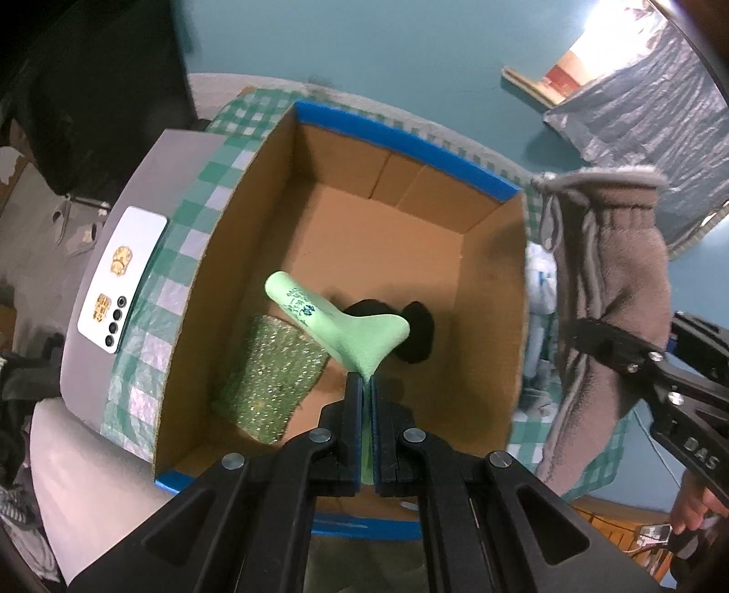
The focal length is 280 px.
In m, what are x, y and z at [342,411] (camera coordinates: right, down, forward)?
(-0.007, 0.038, 0.096)

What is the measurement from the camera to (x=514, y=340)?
0.631 feet

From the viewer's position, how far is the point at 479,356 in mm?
231

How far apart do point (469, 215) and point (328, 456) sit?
28.5 cm

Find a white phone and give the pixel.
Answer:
[120,278]

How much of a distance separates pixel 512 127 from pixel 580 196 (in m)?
0.861

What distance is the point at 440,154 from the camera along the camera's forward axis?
0.695ft

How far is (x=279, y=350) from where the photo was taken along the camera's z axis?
23.9 centimetres

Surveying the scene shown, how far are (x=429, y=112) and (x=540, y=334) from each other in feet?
2.519

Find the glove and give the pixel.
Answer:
[606,283]

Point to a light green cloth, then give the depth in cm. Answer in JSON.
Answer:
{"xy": [351, 328], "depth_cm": 14.0}

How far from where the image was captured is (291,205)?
282 mm

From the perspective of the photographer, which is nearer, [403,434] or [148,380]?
[403,434]

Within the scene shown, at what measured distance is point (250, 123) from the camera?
2.210ft

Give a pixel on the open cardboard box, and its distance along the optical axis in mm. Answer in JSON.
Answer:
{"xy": [483, 237], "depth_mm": 277}

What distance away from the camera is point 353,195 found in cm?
30.2

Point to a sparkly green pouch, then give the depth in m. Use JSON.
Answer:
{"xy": [273, 383], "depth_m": 0.229}

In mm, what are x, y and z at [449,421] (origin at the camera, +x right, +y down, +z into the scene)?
(82, 108, 240)

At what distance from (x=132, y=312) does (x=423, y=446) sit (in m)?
0.299

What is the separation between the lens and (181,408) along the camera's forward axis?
153mm

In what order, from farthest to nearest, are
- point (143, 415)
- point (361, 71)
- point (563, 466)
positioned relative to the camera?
1. point (361, 71)
2. point (143, 415)
3. point (563, 466)

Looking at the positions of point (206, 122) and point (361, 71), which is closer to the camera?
point (361, 71)
